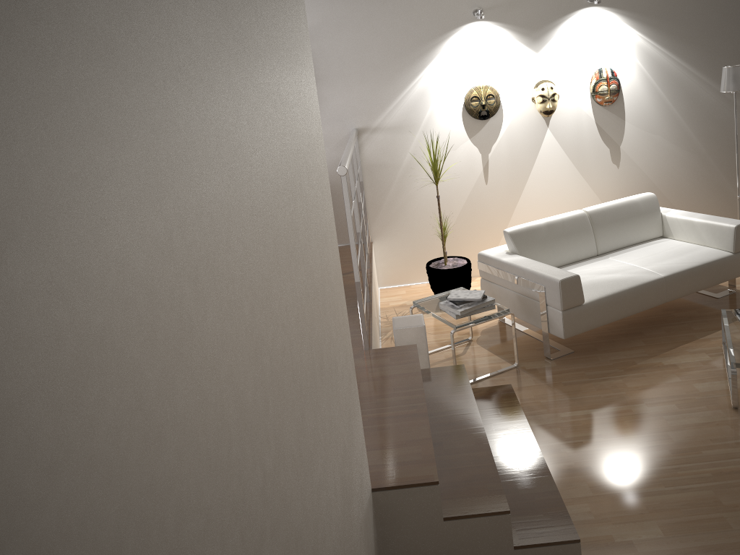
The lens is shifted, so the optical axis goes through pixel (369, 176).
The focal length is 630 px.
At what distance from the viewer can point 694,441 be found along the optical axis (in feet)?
10.1

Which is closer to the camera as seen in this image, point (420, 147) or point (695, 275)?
point (695, 275)

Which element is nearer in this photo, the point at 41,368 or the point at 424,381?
the point at 41,368

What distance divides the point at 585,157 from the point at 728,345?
2442 millimetres

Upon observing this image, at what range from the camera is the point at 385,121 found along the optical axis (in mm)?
5618

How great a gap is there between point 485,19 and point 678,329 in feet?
9.46

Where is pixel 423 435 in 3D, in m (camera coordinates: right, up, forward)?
(0.22, -1.08, 2.64)

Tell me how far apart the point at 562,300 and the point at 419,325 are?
92 centimetres

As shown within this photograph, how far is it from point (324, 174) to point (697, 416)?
256 centimetres

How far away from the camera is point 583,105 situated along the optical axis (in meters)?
5.59

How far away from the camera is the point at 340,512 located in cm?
143

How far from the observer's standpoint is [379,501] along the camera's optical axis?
2348mm

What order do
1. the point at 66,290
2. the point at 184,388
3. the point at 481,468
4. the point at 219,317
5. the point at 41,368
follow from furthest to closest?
1. the point at 481,468
2. the point at 219,317
3. the point at 184,388
4. the point at 66,290
5. the point at 41,368

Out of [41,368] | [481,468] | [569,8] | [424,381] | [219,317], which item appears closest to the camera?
[41,368]

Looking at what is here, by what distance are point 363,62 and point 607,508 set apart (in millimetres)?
3873

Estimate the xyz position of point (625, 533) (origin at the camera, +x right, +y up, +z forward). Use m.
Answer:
(1.04, -1.45, 2.57)

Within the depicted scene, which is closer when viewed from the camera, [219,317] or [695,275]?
[219,317]

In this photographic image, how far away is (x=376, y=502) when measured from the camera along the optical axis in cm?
235

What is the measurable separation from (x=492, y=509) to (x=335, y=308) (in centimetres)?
115

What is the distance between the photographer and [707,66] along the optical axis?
5.53 m

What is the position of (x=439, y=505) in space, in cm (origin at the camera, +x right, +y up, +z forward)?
(26, -122, 235)

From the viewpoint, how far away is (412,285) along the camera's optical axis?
5830 mm

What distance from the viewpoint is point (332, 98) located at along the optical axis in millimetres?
5590
